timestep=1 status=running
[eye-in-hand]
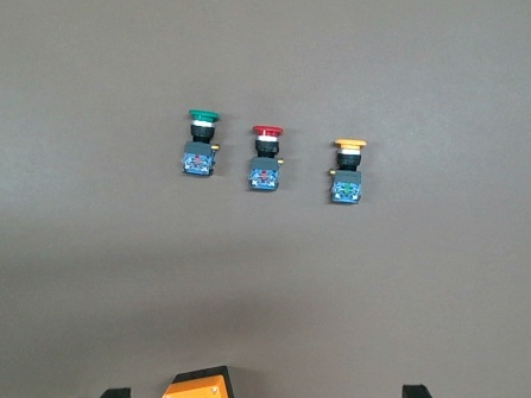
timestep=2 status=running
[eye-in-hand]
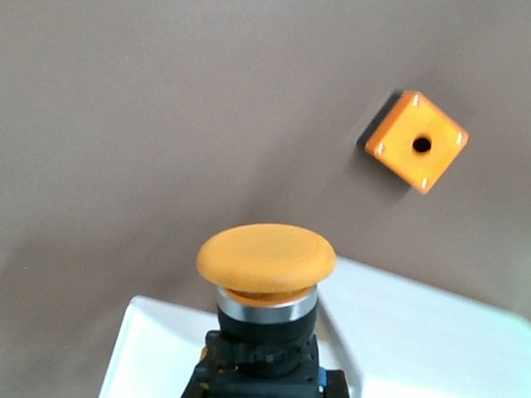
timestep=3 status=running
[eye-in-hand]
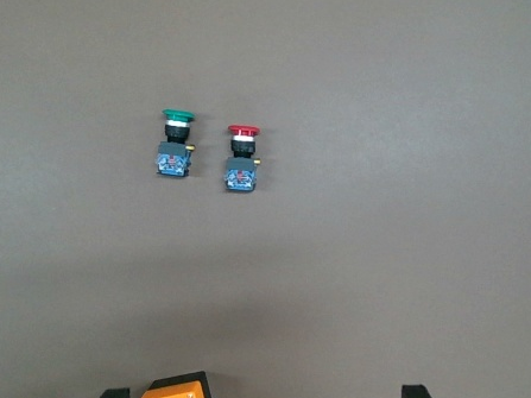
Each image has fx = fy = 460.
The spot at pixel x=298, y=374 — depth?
approximately 23.2 in
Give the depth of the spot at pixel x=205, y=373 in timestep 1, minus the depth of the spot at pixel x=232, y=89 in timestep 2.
4.2 in
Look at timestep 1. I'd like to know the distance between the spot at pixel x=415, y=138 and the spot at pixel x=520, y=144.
approximately 5.2 in
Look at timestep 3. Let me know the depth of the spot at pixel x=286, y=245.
approximately 23.0 in
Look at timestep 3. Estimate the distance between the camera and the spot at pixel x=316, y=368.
approximately 23.1 in
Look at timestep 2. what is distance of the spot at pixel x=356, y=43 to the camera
approximately 19.5 in
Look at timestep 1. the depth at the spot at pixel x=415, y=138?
approximately 22.7 in
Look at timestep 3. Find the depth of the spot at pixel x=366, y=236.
approximately 22.7 in
